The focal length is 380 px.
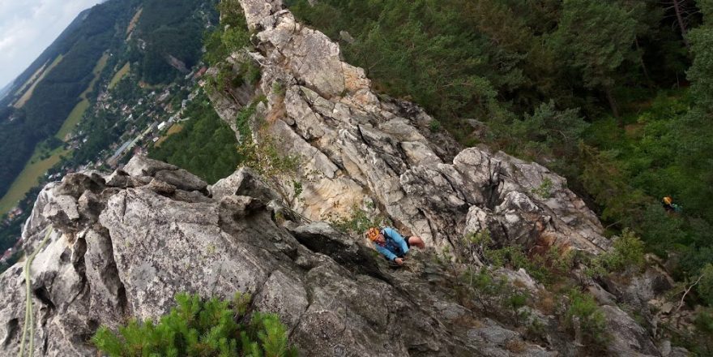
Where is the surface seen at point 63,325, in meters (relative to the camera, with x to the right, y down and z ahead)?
(-7.63, 3.83, 9.91)

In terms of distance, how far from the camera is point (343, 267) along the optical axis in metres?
11.9

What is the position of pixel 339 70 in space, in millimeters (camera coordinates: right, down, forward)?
(-1513, -9782, 34656)

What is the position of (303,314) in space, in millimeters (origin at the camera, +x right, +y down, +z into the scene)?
(-1290, 3298, 9242)

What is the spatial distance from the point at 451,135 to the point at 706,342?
2138 cm

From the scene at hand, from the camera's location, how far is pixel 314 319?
9.18 m

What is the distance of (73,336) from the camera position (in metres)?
9.78

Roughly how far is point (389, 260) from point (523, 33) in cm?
3690

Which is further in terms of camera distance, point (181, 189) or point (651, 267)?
point (651, 267)

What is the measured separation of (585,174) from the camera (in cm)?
3006

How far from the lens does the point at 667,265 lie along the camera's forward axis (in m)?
26.7

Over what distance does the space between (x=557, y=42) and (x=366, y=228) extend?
33.0 meters

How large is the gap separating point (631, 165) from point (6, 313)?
45.7 meters

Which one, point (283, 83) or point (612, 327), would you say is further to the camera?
point (283, 83)

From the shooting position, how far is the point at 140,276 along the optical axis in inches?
383

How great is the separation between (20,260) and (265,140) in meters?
17.4

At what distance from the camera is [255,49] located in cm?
4094

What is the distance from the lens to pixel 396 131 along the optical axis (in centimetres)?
3028

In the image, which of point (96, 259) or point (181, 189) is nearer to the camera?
point (96, 259)

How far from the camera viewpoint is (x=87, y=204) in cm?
1155

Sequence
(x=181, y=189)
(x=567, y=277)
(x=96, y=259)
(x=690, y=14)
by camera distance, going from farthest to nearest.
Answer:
(x=690, y=14), (x=567, y=277), (x=181, y=189), (x=96, y=259)

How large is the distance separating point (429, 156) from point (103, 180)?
2082 cm

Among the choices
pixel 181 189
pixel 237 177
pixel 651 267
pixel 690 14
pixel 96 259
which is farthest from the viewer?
pixel 690 14
